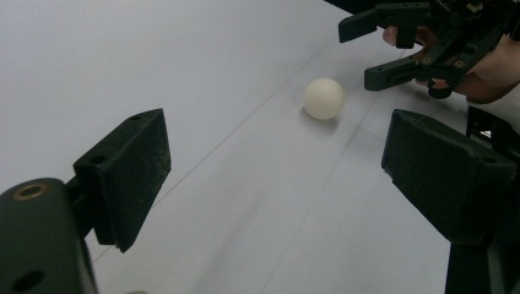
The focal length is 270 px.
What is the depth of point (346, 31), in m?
0.289
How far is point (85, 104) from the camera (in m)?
0.225
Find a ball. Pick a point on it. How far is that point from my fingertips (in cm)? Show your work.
Where the fingertips would meet: at (271, 135), depth ≈ 10.8 cm
Ball: at (324, 98), depth ≈ 24.5 cm
Ahead = object depth - fingertip depth = 24.5 - 10.8 = 13.7 cm
Right of the fingertips ≈ 5.5 cm
Down from the fingertips ≈ -4.0 cm
Distance = sqrt(ahead^2 + right^2 + down^2) = sqrt(13.7^2 + 5.5^2 + (-4.0)^2) = 15.3 cm
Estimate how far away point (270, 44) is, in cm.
34.2
